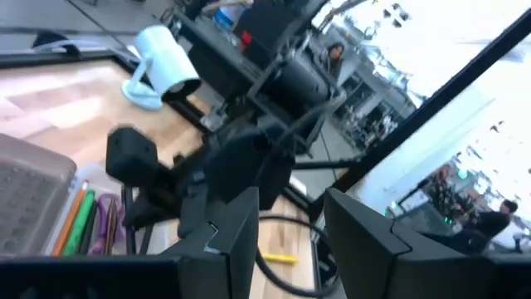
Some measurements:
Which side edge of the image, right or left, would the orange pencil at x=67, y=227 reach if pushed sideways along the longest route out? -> right
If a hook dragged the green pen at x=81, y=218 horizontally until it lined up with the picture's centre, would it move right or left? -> right
